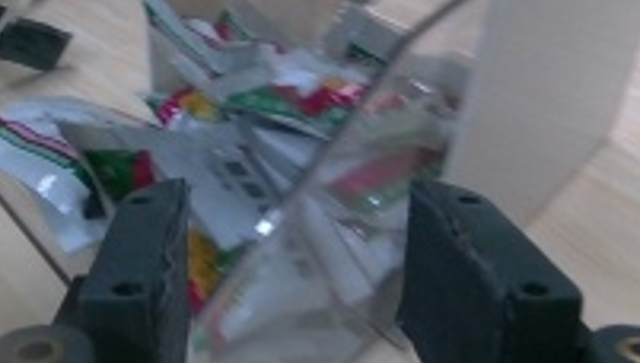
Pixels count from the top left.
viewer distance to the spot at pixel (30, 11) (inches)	15.8
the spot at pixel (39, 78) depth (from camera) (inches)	13.7
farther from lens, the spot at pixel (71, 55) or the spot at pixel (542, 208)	spot at pixel (71, 55)
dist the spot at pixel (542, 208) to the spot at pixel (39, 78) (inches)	9.9
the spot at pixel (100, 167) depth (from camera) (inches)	7.0
